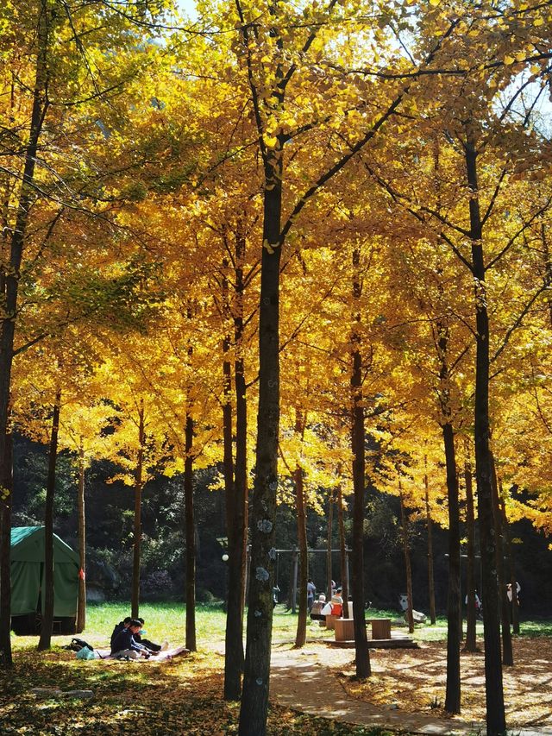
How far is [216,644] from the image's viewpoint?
17.0 m

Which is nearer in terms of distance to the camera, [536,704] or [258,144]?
[258,144]

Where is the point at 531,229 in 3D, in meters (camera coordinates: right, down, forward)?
(4.05, -2.20, 11.30)

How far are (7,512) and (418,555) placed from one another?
103ft

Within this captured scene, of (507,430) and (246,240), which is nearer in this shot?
(246,240)

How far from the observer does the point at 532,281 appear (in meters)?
10.2

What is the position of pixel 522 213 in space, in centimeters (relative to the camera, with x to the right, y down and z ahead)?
(336, -211, 973)

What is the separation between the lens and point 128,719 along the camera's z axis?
721 cm

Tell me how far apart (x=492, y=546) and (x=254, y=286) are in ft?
16.3

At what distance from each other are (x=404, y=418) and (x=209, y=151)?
676 cm

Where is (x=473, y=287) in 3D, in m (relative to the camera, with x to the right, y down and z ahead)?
(2.45, -1.00, 8.85)

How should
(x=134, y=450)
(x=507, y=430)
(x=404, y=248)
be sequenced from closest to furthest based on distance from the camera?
1. (x=404, y=248)
2. (x=507, y=430)
3. (x=134, y=450)

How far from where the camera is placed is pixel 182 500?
37.4 m

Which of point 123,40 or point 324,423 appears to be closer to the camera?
point 123,40

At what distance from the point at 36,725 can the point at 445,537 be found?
34598mm

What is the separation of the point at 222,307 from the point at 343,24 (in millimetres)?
4976

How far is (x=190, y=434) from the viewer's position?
14.2 metres

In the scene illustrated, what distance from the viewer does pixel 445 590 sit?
122ft

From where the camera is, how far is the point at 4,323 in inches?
353

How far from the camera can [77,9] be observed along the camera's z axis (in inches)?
287

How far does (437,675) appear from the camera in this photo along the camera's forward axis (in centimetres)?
1271

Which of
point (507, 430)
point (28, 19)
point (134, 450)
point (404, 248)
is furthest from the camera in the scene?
point (134, 450)

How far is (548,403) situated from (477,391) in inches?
250
